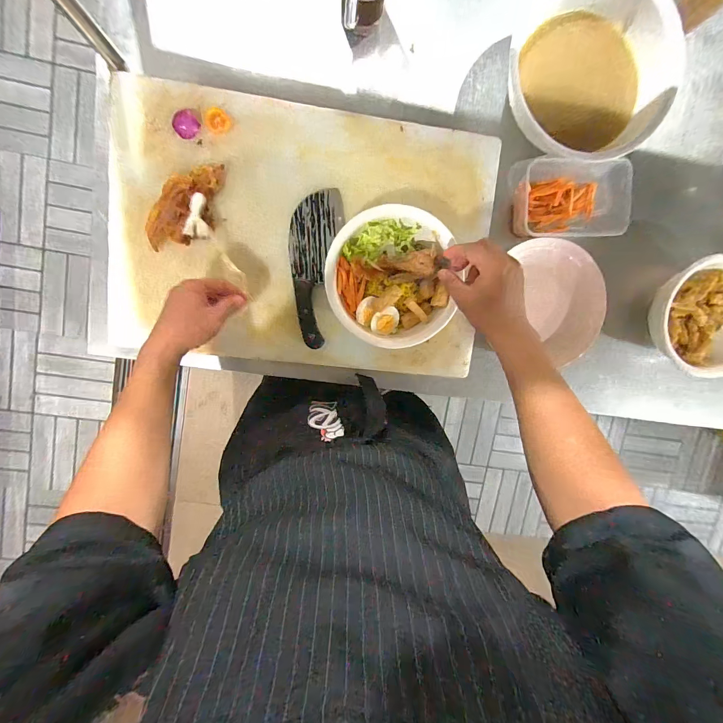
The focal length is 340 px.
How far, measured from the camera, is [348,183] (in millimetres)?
544

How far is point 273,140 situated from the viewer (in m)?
0.513

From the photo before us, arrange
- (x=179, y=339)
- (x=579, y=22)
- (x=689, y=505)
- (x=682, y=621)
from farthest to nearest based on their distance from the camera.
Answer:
(x=689, y=505) → (x=579, y=22) → (x=179, y=339) → (x=682, y=621)

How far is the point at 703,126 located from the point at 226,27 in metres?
0.823

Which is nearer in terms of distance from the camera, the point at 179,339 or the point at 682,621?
the point at 682,621

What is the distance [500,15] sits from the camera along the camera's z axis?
0.539 m

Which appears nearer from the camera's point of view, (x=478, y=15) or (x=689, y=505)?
(x=478, y=15)

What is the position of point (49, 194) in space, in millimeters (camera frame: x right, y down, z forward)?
(-1092, -585, 1180)

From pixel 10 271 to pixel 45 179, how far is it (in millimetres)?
343

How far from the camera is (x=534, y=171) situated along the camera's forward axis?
593 mm

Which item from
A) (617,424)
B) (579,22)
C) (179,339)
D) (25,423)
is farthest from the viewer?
(617,424)

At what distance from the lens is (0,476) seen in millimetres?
1256

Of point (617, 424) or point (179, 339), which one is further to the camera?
point (617, 424)

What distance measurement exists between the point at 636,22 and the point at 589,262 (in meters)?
0.348

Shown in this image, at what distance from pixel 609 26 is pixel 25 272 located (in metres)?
1.683

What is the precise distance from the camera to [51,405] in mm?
1299

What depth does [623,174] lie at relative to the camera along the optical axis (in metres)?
0.541

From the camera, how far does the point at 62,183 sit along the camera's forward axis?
47.35 inches

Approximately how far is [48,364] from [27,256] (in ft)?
1.268

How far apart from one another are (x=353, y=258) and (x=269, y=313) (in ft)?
0.539

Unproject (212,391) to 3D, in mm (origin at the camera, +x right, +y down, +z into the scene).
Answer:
(-573, 115, 1304)

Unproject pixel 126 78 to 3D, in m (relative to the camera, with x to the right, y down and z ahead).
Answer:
(-0.343, -0.414, 0.492)

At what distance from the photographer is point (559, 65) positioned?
0.541m
